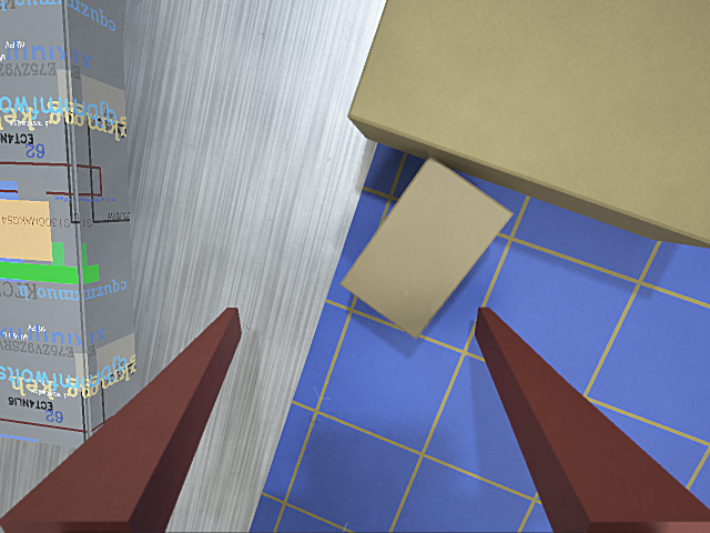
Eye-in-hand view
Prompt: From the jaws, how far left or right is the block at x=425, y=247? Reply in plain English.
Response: For the fingers to line up with the block at x=425, y=247, the hand should shift 1.9 centimeters to the right.

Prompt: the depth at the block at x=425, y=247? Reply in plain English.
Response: The depth of the block at x=425, y=247 is 12.0 centimeters.

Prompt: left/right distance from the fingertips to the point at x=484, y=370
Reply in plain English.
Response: Centering the tool tip on the point at x=484, y=370 calls for a sideways translation of 4.7 centimeters to the right.

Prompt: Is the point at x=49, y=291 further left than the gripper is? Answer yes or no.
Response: yes

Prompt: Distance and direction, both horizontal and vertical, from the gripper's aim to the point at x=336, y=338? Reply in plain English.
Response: In the wrist camera view, aligning the jaws with the point at x=336, y=338 takes a move of 0.8 centimeters to the left and 2.0 centimeters down.

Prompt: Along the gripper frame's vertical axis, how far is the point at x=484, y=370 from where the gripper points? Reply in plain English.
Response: In the tool frame, the up-or-down offset from the tool line to the point at x=484, y=370 is 2.6 centimeters down.

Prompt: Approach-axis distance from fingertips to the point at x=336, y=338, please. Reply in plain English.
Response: Counting only the direction the gripper points, the point at x=336, y=338 is ahead of the jaw tips by 1.7 centimeters.

